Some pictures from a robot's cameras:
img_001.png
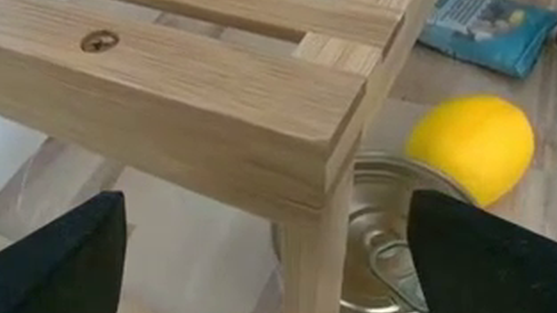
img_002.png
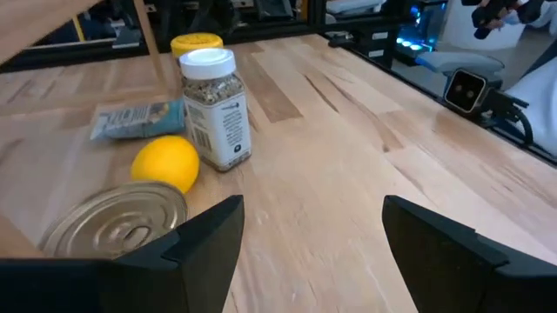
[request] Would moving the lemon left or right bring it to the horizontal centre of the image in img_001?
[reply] left
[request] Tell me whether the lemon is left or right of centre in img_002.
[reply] left
